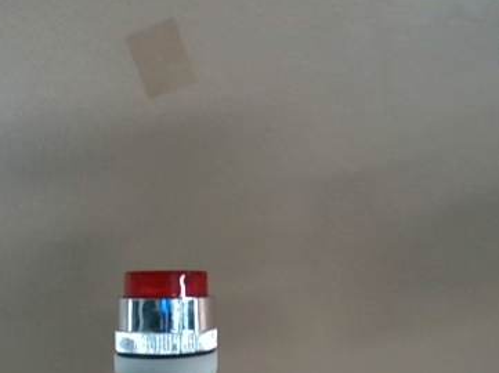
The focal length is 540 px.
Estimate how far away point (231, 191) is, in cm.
25.9
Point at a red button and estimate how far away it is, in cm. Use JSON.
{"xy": [141, 283], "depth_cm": 14.6}
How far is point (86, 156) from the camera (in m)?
0.261
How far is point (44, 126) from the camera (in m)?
0.258
